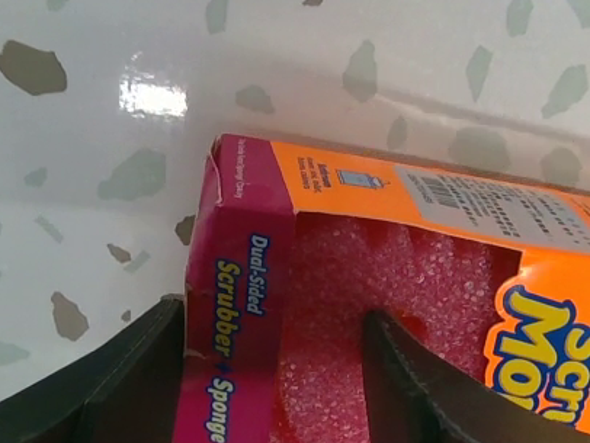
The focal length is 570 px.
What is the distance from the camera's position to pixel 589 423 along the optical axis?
155 millimetres

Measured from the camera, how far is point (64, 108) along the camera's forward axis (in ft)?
0.535

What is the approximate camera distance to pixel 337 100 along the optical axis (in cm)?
16.2

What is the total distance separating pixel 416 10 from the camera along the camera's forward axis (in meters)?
0.150

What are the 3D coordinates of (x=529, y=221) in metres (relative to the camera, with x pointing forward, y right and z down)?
(0.140, 0.058, 0.000)

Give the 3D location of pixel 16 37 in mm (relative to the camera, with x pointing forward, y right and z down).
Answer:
(154, -76, -50)

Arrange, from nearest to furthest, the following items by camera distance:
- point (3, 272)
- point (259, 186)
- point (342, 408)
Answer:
1. point (259, 186)
2. point (342, 408)
3. point (3, 272)

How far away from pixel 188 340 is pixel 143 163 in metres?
0.063

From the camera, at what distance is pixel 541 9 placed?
149 mm

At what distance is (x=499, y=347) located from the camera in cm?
14.2

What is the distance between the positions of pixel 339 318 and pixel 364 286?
0.034 feet

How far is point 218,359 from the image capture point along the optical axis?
0.444 ft

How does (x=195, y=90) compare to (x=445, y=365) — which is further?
(x=195, y=90)

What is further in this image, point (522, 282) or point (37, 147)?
point (37, 147)

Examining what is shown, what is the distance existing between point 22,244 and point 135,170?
48mm

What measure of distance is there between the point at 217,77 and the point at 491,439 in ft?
0.404

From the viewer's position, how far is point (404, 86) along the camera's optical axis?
0.523ft

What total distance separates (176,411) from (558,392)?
3.90 inches

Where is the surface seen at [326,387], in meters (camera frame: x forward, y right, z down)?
(0.145, 0.008, 0.042)

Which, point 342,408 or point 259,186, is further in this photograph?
point 342,408

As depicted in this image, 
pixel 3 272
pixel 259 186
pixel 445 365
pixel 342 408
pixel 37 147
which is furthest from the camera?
pixel 3 272

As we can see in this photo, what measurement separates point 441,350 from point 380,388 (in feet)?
0.124

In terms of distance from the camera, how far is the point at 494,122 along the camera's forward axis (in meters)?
0.164
